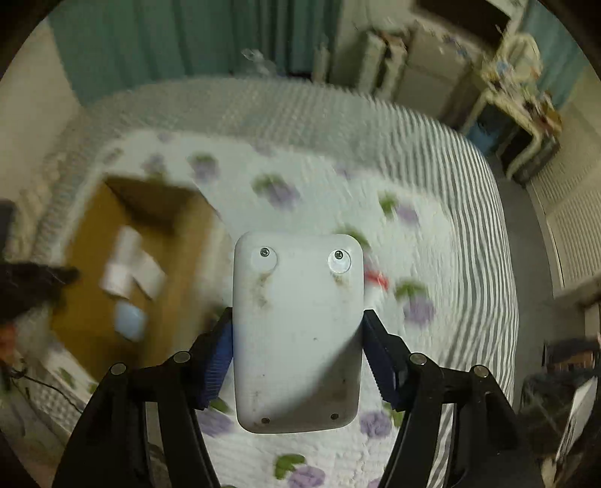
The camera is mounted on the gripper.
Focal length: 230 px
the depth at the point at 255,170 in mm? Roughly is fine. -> 338
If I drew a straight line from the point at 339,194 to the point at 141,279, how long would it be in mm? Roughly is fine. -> 307
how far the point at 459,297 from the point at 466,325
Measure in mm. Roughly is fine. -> 45
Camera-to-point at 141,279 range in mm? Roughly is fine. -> 254
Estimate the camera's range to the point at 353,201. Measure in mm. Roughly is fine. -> 328
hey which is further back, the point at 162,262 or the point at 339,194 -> point at 339,194
